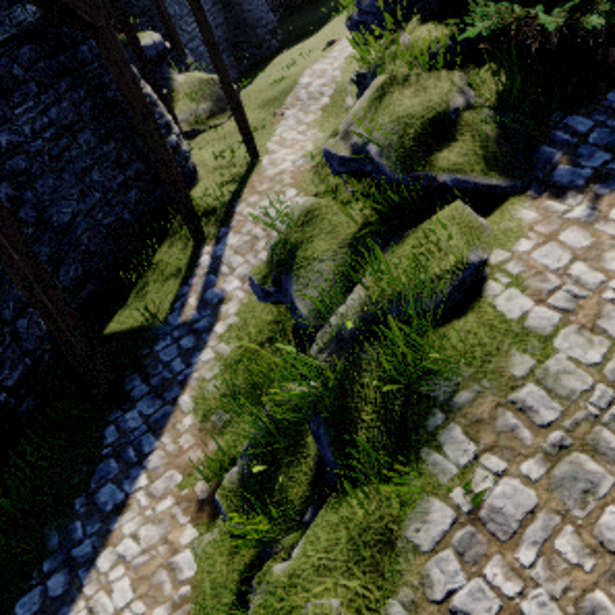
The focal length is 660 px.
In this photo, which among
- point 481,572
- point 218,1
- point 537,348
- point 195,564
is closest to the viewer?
point 481,572

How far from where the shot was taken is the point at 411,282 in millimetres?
5830

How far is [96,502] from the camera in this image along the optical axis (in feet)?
28.5

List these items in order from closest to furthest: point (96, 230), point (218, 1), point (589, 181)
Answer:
point (589, 181)
point (96, 230)
point (218, 1)

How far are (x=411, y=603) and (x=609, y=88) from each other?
6.03 m

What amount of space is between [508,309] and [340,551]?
2.37 m

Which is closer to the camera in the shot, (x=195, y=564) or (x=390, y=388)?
(x=390, y=388)

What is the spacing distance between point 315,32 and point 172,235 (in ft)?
65.9

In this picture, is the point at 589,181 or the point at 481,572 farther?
the point at 589,181

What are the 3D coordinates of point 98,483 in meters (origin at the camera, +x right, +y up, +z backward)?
(-2.55, -2.20, -8.93)

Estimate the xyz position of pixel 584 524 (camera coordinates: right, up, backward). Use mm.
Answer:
(1825, -1427, -4161)

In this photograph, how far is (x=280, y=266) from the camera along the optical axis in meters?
8.45

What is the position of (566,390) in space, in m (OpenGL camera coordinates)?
(1.97, -0.63, -4.81)

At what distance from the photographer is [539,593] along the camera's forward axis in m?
4.02

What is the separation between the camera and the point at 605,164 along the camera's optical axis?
6.49 meters

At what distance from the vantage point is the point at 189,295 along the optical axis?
11.8m

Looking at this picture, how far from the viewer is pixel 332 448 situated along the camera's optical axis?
561cm

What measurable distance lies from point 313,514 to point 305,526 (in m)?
0.18

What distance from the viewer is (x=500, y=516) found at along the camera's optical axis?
4419 mm

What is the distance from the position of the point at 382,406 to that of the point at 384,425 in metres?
0.17

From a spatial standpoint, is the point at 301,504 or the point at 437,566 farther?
the point at 301,504

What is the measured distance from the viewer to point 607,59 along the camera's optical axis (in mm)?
7602

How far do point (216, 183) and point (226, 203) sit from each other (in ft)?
1.51
